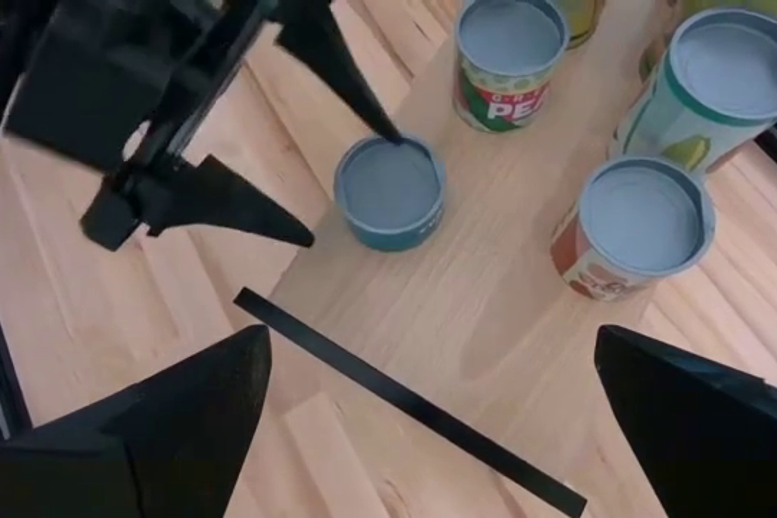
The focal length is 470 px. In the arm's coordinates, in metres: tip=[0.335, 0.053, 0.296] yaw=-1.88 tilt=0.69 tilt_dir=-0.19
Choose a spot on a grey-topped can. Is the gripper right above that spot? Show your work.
Grey-topped can: at (389, 182)
Where the gripper would land: (442, 385)
Offset right in the image ≈ -0.028 m
Offset up in the image ≈ 0.114 m
Image right, in the arm's axes = (cos(yaw), sin(yaw)) = (cos(-1.88), sin(-1.88)) = (-0.304, -0.953)
Image up, in the arm's axes = (-sin(yaw), cos(yaw)) = (0.953, -0.304)
Move = offset right × image right + offset up × image up = -0.028 × (-0.304, -0.953) + 0.114 × (0.953, -0.304) = (0.117, -0.008) m
Goal = tip + move = (0.335, 0.053) + (0.117, -0.008) = (0.452, 0.045) m
Length of the move = √(0.117² + (-0.008)²) = 0.117 m
Lined up (within 0.02 m)? 0.117 ≥ 0.02, so no
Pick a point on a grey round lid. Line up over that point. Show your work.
Grey round lid: at (510, 35)
Where the gripper would land: (442, 385)
Offset right in the image ≈ 0.045 m
Offset up in the image ≈ 0.195 m
Image right, in the arm's axes = (cos(yaw), sin(yaw)) = (cos(-1.88), sin(-1.88)) = (-0.304, -0.953)
Image up, in the arm's axes = (-sin(yaw), cos(yaw)) = (0.953, -0.304)
Move = offset right × image right + offset up × image up = 0.045 × (-0.304, -0.953) + 0.195 × (0.953, -0.304) = (0.172, -0.102) m
Goal = tip + move = (0.335, 0.053) + (0.172, -0.102) = (0.507, -0.049) m
Length of the move = √(0.172² + (-0.102)²) = 0.200 m
Lined up before moving (within 0.02 m)? 0.200 ≥ 0.02, so no
